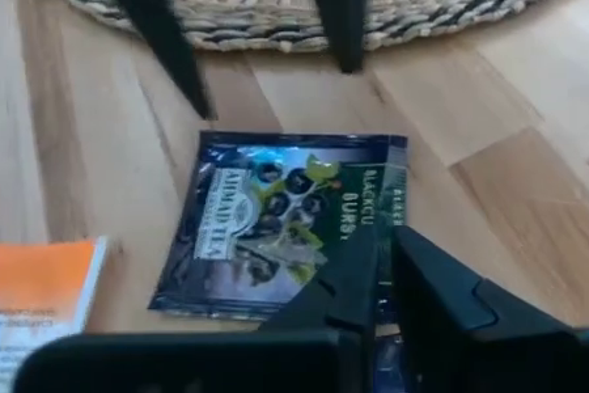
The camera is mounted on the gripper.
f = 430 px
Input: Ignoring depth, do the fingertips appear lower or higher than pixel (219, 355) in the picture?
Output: Higher.
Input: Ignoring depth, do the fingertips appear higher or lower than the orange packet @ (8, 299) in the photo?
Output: Higher.
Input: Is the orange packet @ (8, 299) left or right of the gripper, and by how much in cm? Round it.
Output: Left: 11 cm.
